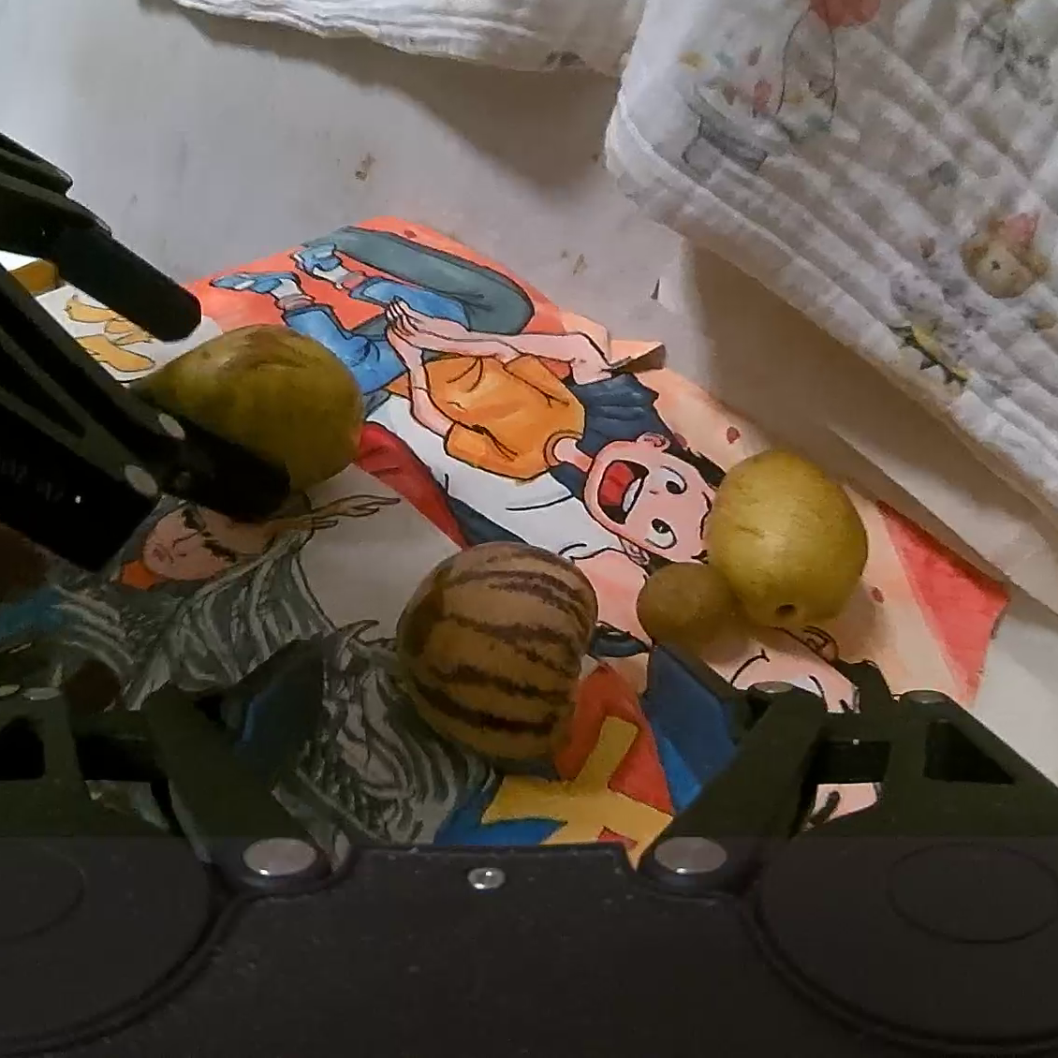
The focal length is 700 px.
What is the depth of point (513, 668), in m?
0.144
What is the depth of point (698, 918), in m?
0.047
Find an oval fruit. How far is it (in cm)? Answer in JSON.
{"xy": [262, 402], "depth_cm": 18.3}
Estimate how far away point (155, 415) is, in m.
0.129
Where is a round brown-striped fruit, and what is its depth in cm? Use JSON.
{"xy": [493, 645], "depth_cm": 14.6}
